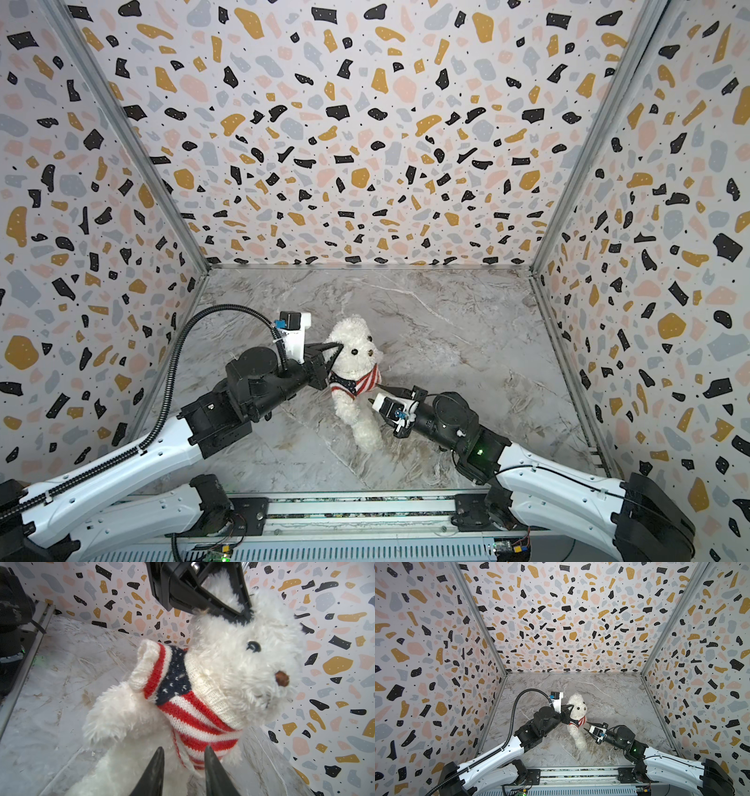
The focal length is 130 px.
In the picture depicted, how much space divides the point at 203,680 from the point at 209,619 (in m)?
0.053

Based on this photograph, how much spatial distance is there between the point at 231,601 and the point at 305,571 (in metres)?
0.669

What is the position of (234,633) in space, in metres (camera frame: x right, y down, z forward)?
(0.045, -0.038, 0.119)

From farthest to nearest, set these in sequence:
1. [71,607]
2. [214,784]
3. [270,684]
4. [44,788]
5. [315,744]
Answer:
[71,607], [315,744], [44,788], [270,684], [214,784]

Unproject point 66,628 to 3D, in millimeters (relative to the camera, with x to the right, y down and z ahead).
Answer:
(-387, -152, 432)

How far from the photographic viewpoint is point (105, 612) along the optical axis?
57.4cm

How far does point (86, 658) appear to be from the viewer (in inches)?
14.88

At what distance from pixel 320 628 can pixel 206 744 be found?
2.091 ft

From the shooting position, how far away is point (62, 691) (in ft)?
0.922

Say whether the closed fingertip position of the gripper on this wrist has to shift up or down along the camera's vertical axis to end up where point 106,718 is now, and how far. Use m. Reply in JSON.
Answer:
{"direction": "up", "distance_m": 0.024}

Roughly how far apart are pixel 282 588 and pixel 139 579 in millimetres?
617

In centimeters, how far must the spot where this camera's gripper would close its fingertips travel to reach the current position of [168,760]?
3.7

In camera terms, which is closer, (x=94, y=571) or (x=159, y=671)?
(x=159, y=671)

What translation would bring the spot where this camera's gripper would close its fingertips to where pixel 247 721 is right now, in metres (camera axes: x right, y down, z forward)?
(0.053, -0.016, 0.015)

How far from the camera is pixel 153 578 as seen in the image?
0.120 meters

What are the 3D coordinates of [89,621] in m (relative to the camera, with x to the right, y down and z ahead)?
(-0.408, -0.226, 0.567)

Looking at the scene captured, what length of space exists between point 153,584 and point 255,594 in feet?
0.322

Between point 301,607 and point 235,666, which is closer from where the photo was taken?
point 235,666

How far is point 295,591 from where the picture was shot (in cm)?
53.7

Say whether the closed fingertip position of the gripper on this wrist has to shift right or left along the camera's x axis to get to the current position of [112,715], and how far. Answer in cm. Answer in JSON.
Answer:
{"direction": "left", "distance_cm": 5.0}

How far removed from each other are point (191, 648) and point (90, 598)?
0.610 metres

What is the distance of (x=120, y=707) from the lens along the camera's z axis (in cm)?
9.8

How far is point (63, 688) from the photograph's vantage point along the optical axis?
11.28 inches

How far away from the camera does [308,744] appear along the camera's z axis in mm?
478

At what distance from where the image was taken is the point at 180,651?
12.7 cm

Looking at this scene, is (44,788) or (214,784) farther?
(44,788)

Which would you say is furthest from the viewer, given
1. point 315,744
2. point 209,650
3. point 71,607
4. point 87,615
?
point 87,615
